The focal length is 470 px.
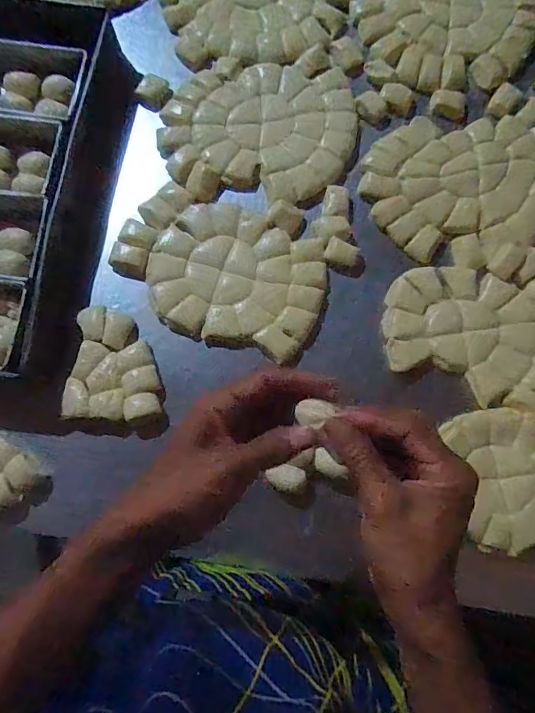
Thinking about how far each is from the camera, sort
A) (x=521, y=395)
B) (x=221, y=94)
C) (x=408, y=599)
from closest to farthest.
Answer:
(x=408, y=599)
(x=521, y=395)
(x=221, y=94)

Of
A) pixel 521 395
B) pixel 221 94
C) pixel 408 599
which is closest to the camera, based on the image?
pixel 408 599

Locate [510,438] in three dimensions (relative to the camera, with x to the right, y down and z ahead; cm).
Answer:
(26.2, 8.9, 50.5)

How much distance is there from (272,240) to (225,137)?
0.481ft

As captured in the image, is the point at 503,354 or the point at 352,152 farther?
the point at 352,152

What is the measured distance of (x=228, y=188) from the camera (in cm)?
56.9

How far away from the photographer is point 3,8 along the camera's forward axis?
0.597 metres

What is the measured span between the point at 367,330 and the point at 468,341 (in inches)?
4.41

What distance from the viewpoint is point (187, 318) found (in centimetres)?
53.4

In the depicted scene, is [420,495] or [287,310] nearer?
[420,495]

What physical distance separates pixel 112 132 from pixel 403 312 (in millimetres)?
417

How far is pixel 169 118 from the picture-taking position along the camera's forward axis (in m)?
0.587

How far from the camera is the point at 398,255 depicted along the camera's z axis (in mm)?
559

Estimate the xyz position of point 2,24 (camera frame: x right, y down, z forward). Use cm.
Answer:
(-33.8, -42.5, 59.8)

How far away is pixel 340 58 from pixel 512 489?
0.557 meters

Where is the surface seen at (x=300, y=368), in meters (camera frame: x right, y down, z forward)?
(0.038, 0.014, 0.534)

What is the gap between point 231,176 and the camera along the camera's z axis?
56.6 cm

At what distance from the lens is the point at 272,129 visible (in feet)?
1.902

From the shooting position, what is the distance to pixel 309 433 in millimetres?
312

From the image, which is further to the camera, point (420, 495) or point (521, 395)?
point (521, 395)

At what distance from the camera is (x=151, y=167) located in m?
0.572

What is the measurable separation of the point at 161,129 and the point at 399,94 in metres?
0.303

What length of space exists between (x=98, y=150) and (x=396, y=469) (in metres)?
0.502
